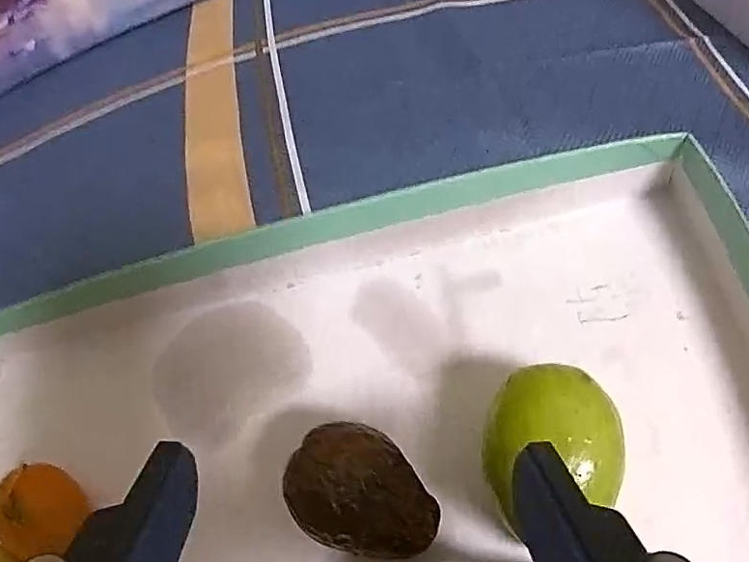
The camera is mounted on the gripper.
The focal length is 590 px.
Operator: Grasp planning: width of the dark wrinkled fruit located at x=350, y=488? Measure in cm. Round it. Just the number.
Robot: 4
